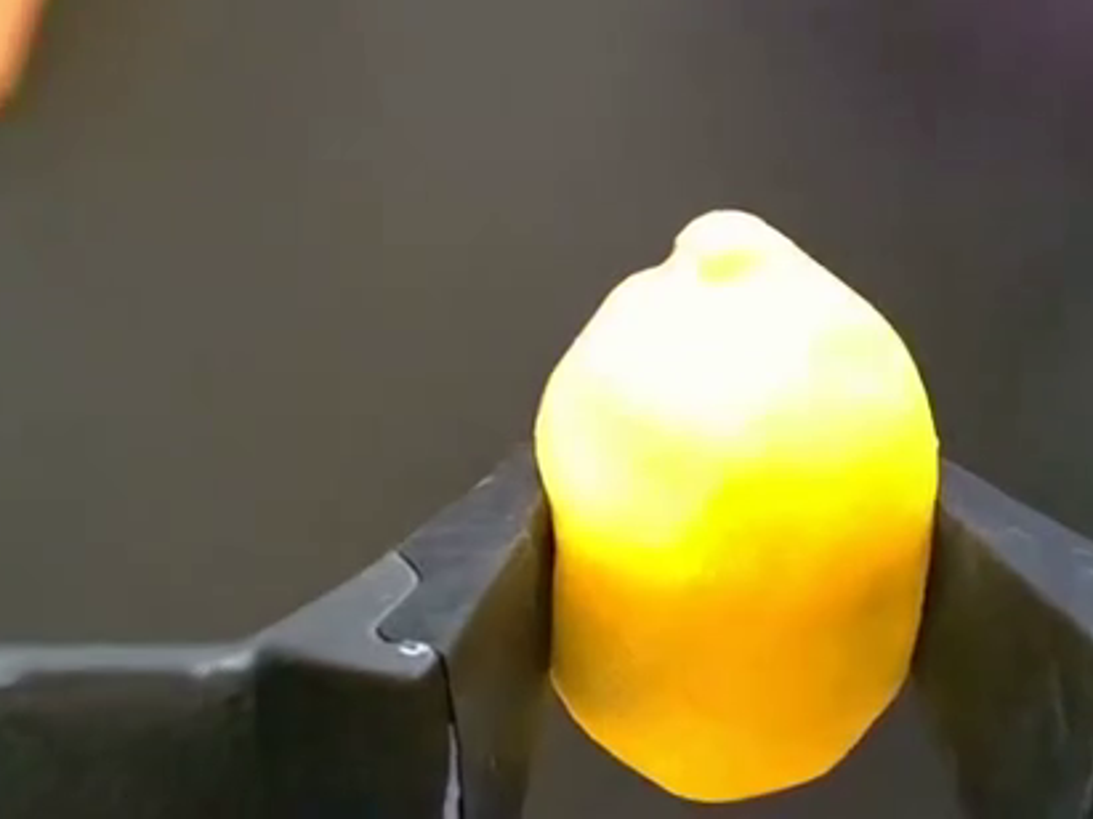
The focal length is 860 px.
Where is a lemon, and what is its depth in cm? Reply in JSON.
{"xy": [735, 418], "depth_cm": 8.3}
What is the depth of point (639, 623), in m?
0.09
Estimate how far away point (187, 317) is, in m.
0.32
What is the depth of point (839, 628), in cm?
8.6
